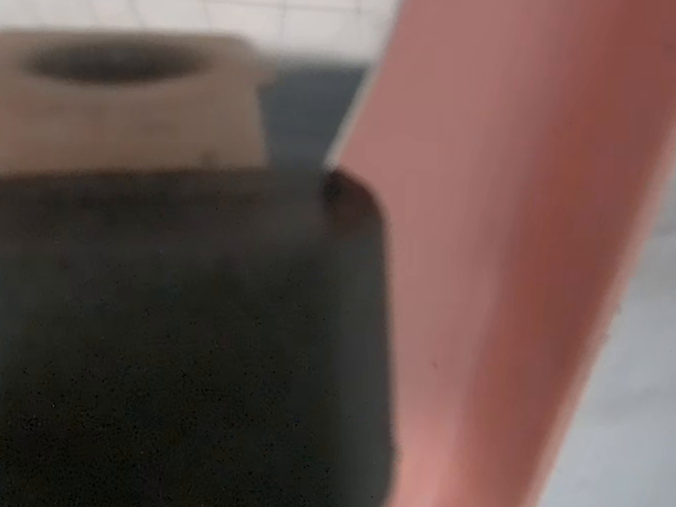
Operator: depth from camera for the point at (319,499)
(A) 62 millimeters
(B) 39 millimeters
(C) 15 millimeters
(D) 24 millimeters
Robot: (A)
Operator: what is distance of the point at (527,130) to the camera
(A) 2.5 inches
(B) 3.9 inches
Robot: (B)
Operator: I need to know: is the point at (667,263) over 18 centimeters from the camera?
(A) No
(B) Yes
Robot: (A)
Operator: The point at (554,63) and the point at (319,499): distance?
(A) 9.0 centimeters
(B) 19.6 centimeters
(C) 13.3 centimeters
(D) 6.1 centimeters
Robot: (D)
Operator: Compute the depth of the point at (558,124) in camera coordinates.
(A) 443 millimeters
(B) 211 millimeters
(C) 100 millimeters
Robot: (C)
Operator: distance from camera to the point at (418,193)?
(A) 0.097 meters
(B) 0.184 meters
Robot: (A)
